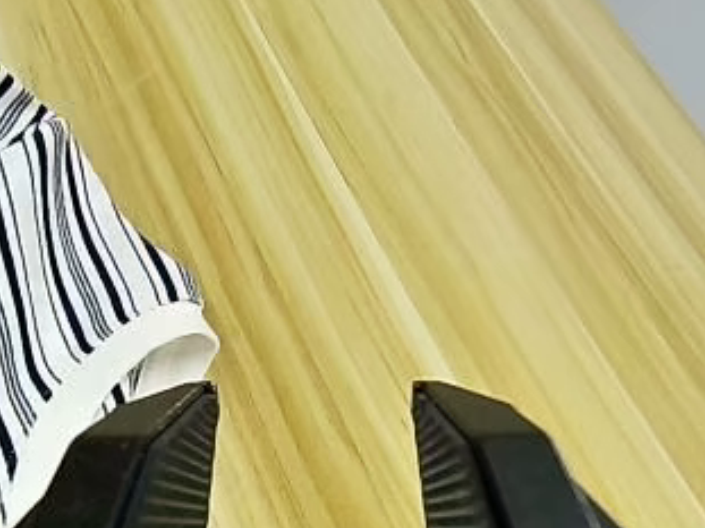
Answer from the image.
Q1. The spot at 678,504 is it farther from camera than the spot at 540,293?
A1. no

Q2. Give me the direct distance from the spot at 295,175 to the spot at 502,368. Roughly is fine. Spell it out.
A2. fourteen centimetres

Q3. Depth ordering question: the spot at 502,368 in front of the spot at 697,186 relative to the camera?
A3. yes

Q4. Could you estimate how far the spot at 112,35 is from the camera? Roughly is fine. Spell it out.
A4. thirty-four centimetres

